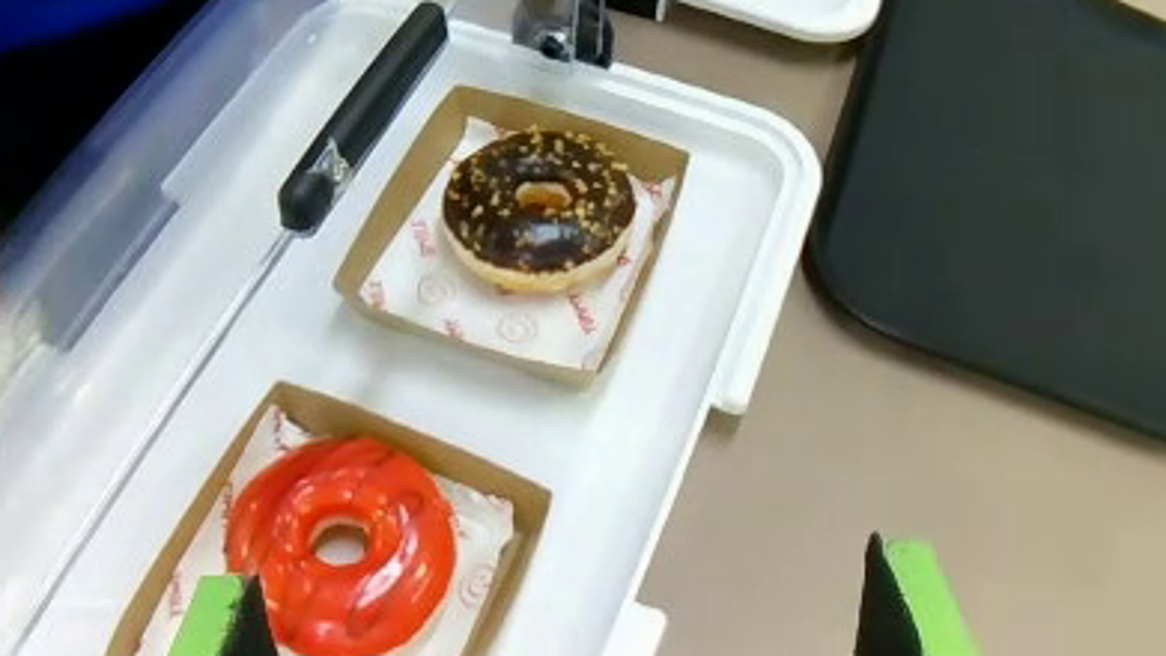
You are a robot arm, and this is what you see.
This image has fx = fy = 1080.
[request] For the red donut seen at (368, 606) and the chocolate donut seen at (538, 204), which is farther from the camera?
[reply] The chocolate donut is the more distant one.
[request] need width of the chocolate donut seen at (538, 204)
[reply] About 9.1 centimeters across.
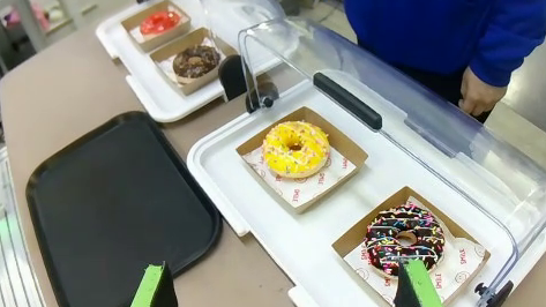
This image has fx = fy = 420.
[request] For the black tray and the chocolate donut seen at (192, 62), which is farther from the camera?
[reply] The chocolate donut is the more distant one.
